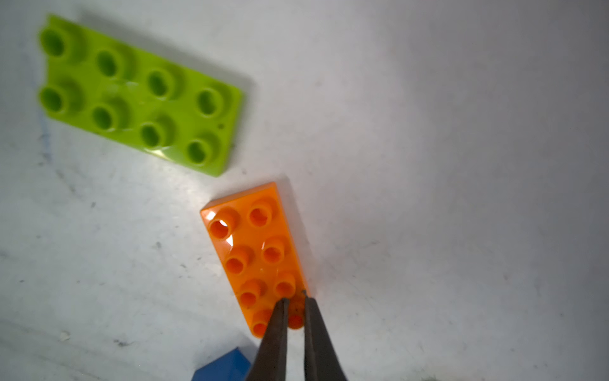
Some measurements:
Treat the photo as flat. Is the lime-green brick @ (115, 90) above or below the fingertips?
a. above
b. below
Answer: a. above
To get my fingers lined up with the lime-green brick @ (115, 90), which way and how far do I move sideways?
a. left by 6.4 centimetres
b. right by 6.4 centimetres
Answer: a. left by 6.4 centimetres
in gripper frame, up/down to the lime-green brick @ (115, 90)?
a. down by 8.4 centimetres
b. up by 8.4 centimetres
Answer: b. up by 8.4 centimetres
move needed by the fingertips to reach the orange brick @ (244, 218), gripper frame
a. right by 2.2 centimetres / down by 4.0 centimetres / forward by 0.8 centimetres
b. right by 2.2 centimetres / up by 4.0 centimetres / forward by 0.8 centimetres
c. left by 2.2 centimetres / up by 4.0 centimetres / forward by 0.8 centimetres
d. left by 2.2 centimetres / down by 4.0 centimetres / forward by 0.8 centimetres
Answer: c. left by 2.2 centimetres / up by 4.0 centimetres / forward by 0.8 centimetres
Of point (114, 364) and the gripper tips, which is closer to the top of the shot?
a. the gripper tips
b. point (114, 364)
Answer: a. the gripper tips
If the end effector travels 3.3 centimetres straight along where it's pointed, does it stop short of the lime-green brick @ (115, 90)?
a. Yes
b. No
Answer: b. No
